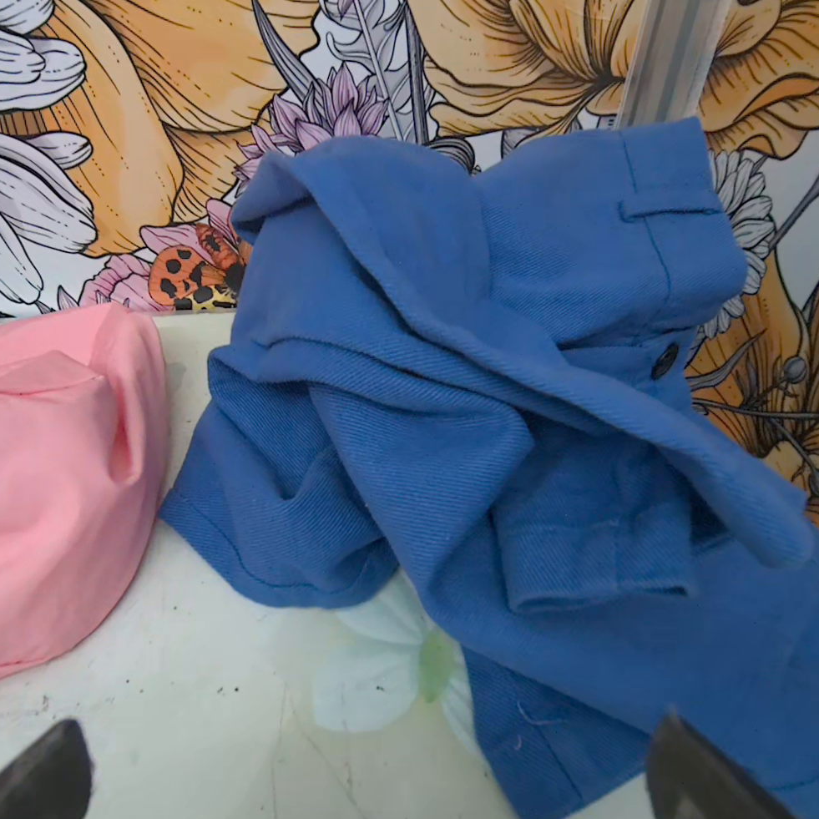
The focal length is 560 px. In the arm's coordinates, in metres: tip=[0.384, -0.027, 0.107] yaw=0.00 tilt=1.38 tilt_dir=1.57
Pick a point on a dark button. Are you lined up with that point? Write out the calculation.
Dark button: at (663, 361)
Spot straight below the gripper: below the picture
Offset right in the picture ~ 0.162 m
Offset up in the picture ~ 0.214 m
Picture right, in the arm's axes = (cos(yaw), sin(yaw)) = (cos(0.00), sin(0.00)) = (1.000, 0.000)
Picture up, in the arm's axes = (-sin(yaw), cos(yaw)) = (0.000, 1.000)
Move = offset right * picture right + offset up * picture up = 0.162 * (1.000, 0.000) + 0.214 * (0.000, 1.000) = (0.162, 0.214) m
Goal = tip + move = (0.384, -0.027) + (0.162, 0.214) = (0.546, 0.187) m
Length of the move = sqrt(0.162**2 + 0.214**2) = 0.268 m
Lined up (within 0.02 m)? 0.268 >= 0.02, so no
